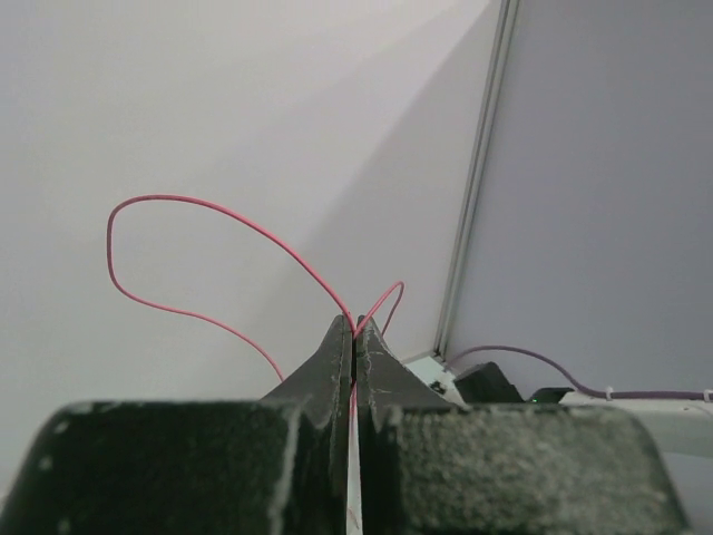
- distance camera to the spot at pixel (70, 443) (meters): 0.033
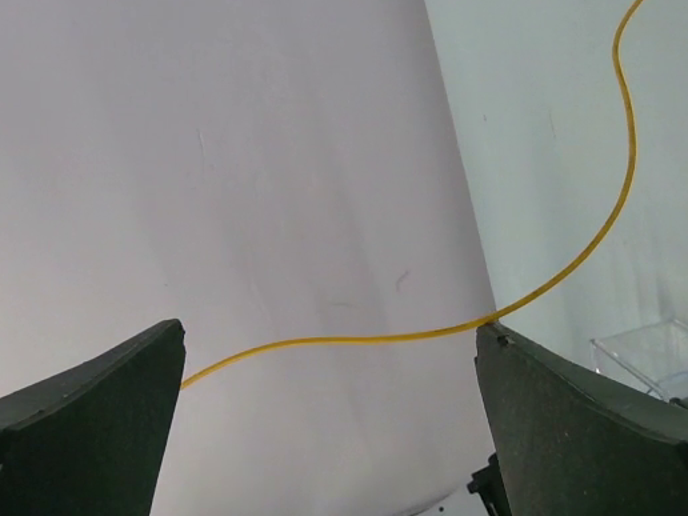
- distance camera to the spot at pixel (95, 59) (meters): 0.654
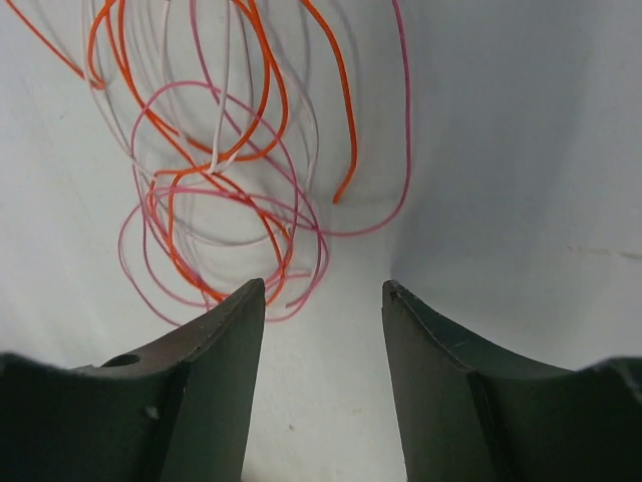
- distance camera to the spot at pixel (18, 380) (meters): 0.035
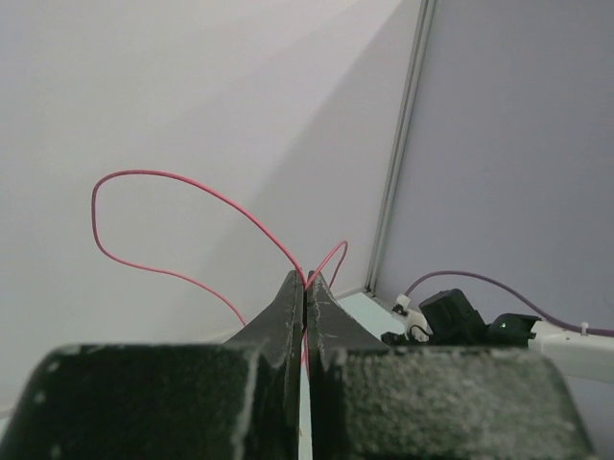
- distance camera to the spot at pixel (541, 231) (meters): 0.804
